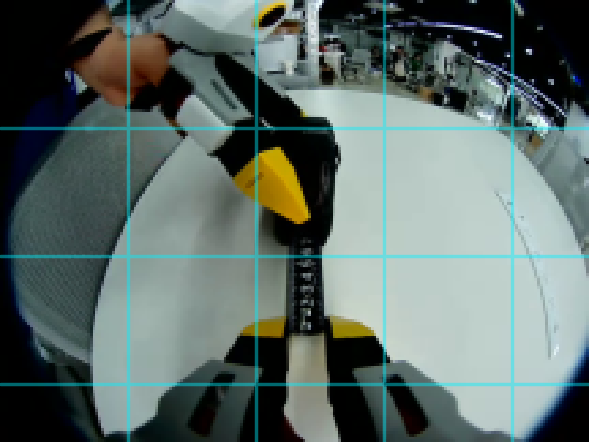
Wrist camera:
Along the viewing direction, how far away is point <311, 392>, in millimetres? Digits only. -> 94
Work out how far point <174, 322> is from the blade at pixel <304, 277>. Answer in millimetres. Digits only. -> 118
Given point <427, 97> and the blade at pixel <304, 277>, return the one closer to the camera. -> blade at pixel <304, 277>
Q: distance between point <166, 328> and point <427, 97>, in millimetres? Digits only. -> 5050
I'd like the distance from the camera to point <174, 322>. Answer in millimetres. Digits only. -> 123
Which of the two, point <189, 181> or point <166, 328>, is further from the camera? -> point <189, 181>
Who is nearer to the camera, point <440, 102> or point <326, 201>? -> point <326, 201>
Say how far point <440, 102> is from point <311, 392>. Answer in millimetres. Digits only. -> 4947
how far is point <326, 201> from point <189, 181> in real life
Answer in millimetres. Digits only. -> 201
